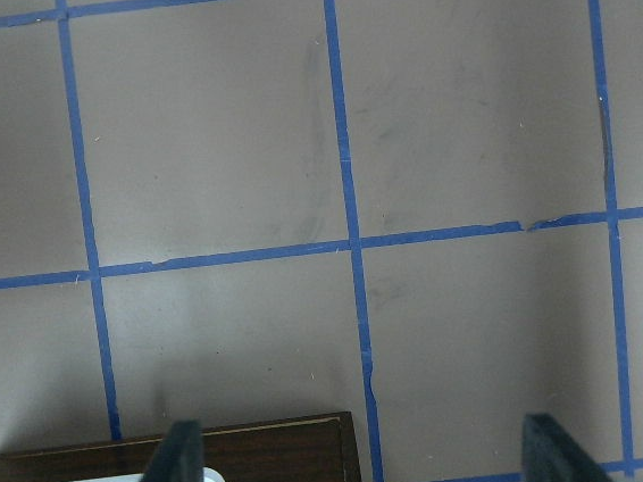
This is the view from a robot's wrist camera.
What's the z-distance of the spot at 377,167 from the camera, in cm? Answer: 48.4 centimeters
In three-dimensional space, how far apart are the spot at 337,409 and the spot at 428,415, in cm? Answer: 8.6 centimeters
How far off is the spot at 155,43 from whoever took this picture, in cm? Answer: 47.6 centimeters
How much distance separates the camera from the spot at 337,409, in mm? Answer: 500 millimeters
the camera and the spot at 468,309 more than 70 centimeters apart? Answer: no
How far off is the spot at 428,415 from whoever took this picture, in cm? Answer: 50.0 centimeters
